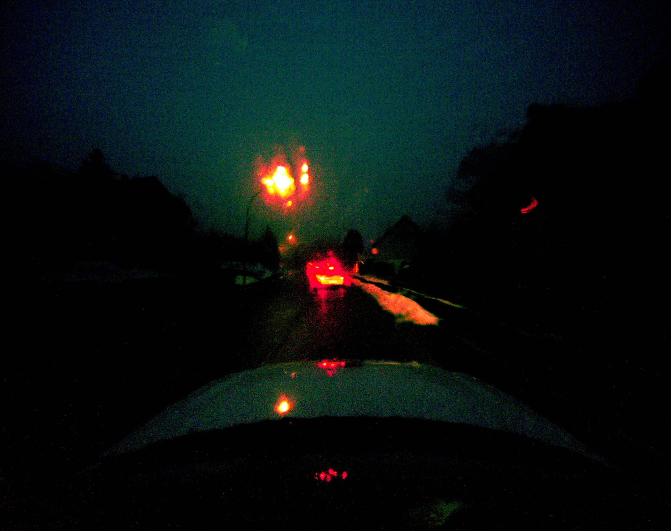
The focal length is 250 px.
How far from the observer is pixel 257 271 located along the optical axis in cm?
2892

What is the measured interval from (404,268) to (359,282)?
201 inches

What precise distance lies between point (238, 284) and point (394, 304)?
43.0 ft

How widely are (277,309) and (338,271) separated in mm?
8023

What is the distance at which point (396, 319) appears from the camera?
713cm

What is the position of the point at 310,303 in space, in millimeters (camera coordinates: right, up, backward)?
(-1206, -1562, -10124)

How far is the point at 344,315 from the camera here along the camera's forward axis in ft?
24.1

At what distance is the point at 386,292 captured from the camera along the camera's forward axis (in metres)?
11.4

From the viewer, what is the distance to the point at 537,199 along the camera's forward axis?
11961 mm

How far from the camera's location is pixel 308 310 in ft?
28.1

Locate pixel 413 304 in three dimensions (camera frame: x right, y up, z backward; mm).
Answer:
(2174, -1177, -7433)

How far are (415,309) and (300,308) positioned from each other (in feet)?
13.2

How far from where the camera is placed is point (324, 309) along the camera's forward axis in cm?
874

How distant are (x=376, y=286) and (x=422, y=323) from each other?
24.7ft

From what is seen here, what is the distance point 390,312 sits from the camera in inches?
316

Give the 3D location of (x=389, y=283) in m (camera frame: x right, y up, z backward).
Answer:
(3.54, -1.39, -18.14)

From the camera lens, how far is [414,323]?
6.62 metres
